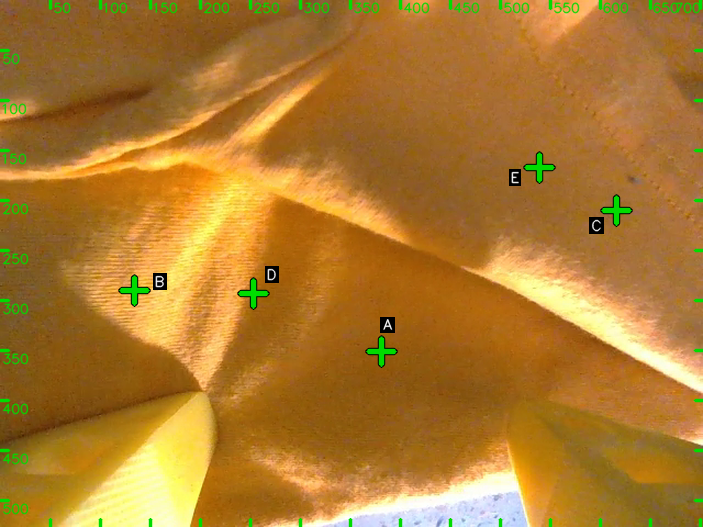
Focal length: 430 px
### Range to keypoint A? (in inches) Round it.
Approximately 4in

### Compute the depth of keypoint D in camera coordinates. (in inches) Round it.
Approximately 3in

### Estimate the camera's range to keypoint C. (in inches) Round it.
Approximately 4in

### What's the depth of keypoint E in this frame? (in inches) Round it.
Approximately 4in

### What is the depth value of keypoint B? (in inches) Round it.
Approximately 3in

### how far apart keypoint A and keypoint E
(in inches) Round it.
Approximately 2in

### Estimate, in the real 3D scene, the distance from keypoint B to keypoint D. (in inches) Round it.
Approximately 1in

